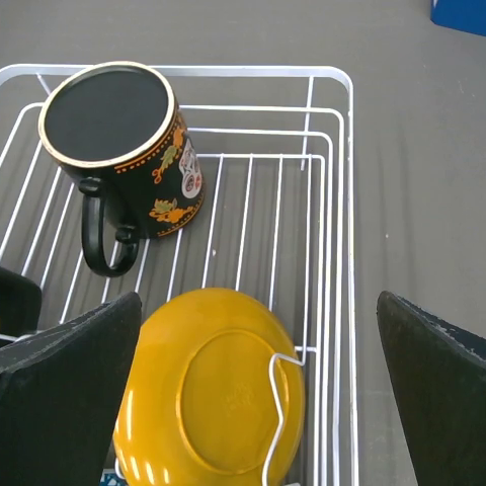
In a horizontally flipped print of this photo, which half, left or right, should you tell a friend to check for the mug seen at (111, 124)?
A. right B. left
=> A. right
To find the mug in a copy of this photo rotated 180 degrees, should you look on the left or right?
A. right B. left
=> A. right
